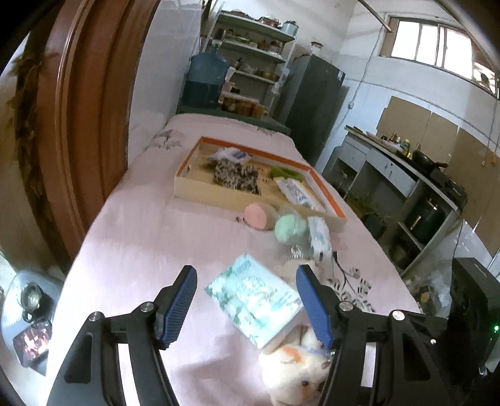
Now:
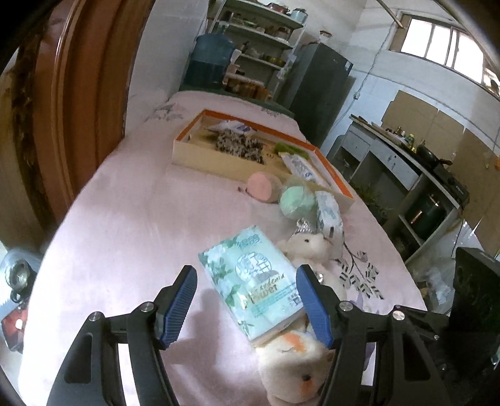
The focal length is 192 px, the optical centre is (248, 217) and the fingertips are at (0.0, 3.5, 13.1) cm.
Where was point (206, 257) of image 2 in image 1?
[211, 289]
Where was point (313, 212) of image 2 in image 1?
[306, 239]
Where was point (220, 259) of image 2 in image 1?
[222, 289]
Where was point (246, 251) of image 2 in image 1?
[242, 277]
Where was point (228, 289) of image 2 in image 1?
[233, 312]
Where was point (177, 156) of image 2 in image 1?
[178, 190]
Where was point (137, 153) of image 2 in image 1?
[141, 186]
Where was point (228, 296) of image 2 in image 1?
[235, 317]
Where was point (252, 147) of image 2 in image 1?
[248, 176]
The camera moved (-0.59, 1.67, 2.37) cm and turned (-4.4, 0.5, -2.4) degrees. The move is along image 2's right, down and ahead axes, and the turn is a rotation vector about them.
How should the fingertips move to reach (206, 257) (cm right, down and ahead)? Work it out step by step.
Same point in image 1: (211, 289)
Lens distortion: too large to triangulate
Depth by eye ≈ 13.5 cm
Right of the camera = (x − centre x) × depth ÷ focal length = (206 − 248) × 13.5 ÷ 192 = -3.0 cm
Down from the camera = (y − centre y) × depth ÷ focal length = (257 − 217) × 13.5 ÷ 192 = 2.8 cm
From the fingertips = (right, down, depth) − fingertips = (-3.0, 2.8, 13.5) − (0.0, 3.5, 13.1) = (-3.0, -0.7, 0.4) cm
Between the fingers? maybe
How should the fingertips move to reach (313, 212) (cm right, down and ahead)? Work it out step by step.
Same point in image 1: (306, 239)
Lens distortion: too large to triangulate
Depth by eye ≈ 20.6 cm
Right of the camera ≈ 7.4 cm
Down from the camera ≈ -0.6 cm
From the fingertips = (right, down, depth) − fingertips = (7.4, -0.6, 20.6) − (0.0, 3.5, 13.1) = (7.4, -4.1, 7.5) cm
Between the fingers? no
